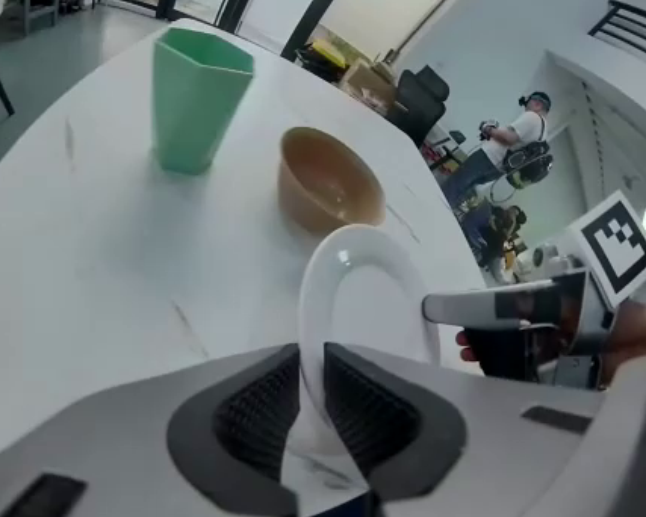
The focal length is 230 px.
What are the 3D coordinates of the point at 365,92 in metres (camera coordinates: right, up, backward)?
(0.410, 1.515, -1.769)

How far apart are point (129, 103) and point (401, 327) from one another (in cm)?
30.9

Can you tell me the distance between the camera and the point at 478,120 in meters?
2.210

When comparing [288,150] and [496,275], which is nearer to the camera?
[288,150]

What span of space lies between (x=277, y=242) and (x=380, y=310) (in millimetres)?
96

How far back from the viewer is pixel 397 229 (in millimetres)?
311

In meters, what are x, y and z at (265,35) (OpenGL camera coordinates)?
(-0.608, 2.434, -1.770)

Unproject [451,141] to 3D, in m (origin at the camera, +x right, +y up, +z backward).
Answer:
(1.370, 1.200, -2.042)

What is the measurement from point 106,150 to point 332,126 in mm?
332

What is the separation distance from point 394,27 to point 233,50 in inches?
113.92

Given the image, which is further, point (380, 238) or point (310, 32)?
point (310, 32)

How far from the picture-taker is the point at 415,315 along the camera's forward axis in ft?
0.617

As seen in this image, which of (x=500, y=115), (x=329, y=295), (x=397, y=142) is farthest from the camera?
(x=500, y=115)

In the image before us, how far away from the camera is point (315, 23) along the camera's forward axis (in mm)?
1650

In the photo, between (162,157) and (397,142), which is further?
(397,142)

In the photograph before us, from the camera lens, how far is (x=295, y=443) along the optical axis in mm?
121

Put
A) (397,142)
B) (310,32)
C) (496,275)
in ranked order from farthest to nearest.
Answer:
1. (496,275)
2. (310,32)
3. (397,142)

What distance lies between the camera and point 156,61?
3.14 inches

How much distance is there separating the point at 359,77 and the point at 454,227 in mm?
2007

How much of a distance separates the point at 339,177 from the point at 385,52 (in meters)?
2.837

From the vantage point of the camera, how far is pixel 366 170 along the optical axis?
0.753 ft

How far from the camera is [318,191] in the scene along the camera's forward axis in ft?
0.771

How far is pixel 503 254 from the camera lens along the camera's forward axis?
3544 millimetres
